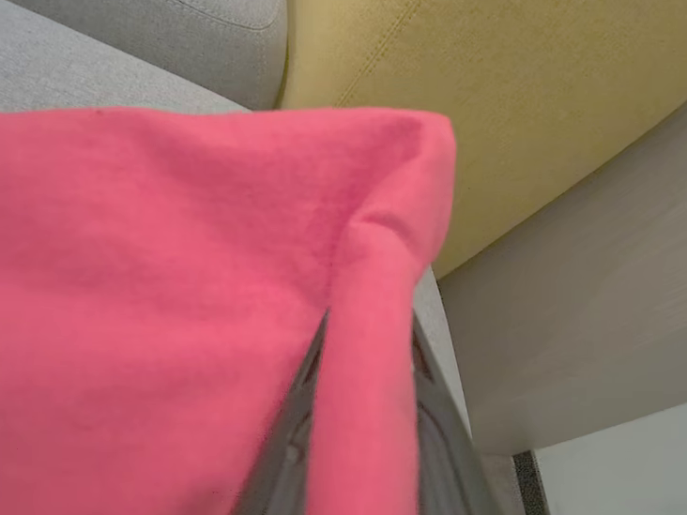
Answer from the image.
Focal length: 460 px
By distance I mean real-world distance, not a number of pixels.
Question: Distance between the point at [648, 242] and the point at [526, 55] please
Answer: 8.7 in

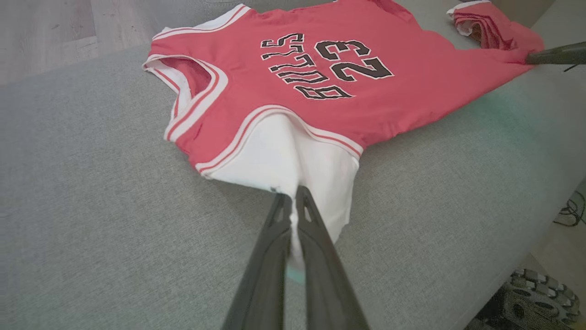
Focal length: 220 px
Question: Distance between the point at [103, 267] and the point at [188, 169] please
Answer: 3.8 in

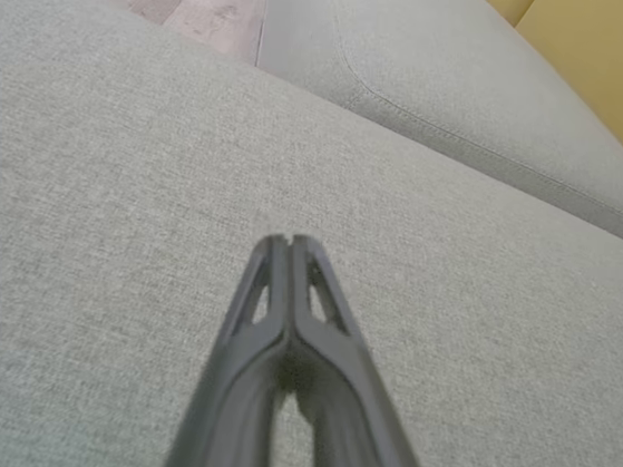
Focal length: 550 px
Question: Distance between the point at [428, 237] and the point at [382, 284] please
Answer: 2.4 in

